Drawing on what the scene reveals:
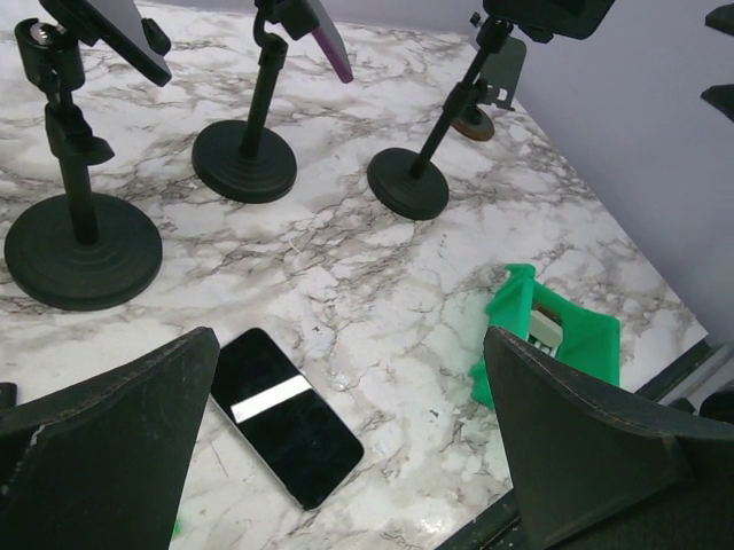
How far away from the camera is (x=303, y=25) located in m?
0.31

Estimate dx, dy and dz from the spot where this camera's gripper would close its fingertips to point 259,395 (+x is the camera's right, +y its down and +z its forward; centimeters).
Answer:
(-8.3, 7.4, 21.4)

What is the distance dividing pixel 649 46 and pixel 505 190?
32.2 centimetres

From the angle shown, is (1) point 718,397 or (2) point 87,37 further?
(1) point 718,397

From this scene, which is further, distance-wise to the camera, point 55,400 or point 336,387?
point 336,387

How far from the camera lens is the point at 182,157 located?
47.1 centimetres

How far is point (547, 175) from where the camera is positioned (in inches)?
29.26

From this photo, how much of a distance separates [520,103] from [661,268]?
0.40 meters

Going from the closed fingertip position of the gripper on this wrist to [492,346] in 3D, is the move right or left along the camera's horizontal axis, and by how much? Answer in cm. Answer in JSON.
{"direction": "right", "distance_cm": 4.5}

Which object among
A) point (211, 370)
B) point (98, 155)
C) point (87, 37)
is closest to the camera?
point (211, 370)

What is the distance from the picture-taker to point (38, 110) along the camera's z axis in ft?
1.42

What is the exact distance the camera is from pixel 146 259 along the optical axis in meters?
0.38

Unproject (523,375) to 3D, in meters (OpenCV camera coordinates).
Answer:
(0.038, 0.023, 0.111)

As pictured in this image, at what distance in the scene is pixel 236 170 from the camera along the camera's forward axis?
469 mm

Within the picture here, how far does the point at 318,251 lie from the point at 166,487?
37.2 centimetres

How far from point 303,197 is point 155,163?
0.15 m

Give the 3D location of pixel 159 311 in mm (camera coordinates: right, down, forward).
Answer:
(-178, 26, 377)

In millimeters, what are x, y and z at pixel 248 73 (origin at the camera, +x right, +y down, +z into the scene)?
(-160, -271, 584)

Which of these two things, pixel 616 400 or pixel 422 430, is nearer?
pixel 616 400

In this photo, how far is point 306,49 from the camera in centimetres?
66.6

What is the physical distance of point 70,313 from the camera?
34.9 cm

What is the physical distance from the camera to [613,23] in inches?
28.27

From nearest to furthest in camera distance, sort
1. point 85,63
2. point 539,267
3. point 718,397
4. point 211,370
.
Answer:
1. point 211,370
2. point 718,397
3. point 85,63
4. point 539,267

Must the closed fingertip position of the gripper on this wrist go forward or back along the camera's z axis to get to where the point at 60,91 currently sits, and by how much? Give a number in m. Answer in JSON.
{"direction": "forward", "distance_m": 0.093}

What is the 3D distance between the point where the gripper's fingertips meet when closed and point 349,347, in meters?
0.28

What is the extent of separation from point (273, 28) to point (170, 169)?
0.34 metres

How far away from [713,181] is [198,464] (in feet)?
2.53
